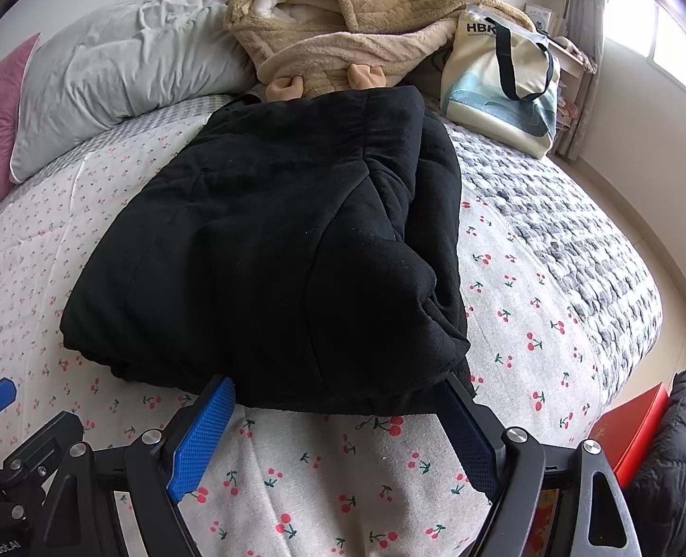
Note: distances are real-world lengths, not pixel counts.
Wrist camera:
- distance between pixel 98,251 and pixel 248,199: 12.3 cm.
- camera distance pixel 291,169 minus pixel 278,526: 7.6 cm.
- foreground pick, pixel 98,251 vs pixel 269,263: Pixel 269,263.
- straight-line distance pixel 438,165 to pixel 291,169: 9.9 cm.
